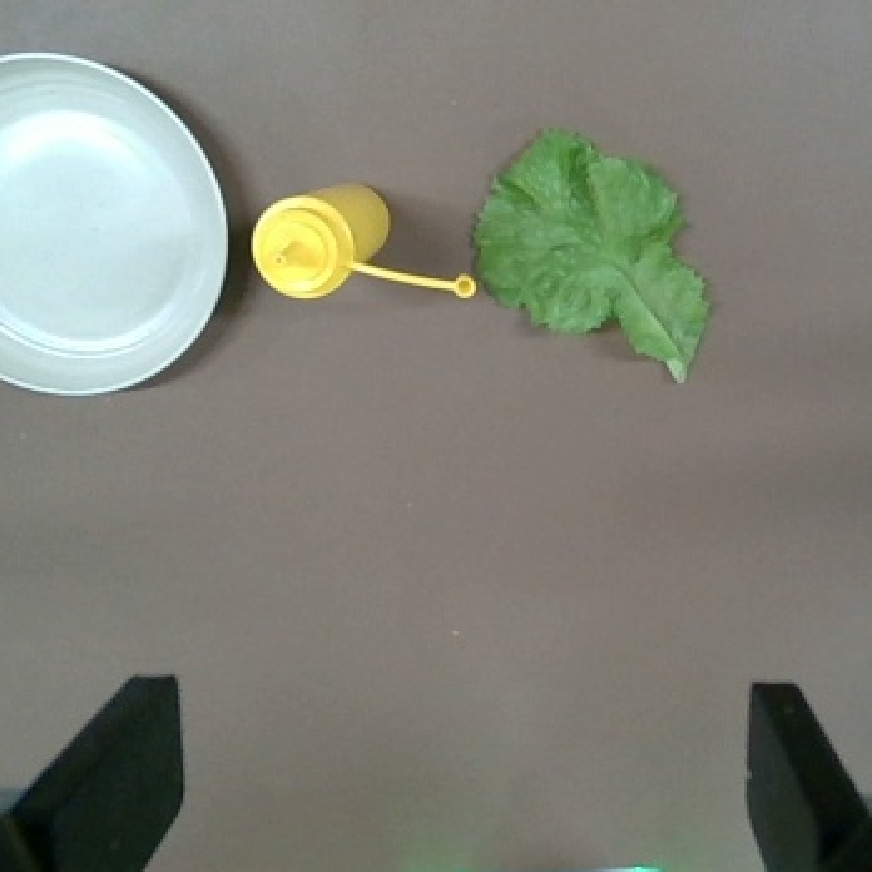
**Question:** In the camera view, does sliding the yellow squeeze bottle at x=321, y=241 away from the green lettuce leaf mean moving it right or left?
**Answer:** left

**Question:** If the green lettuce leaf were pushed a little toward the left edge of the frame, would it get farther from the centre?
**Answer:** no

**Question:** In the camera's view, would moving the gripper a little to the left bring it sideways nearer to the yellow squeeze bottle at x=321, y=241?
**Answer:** yes

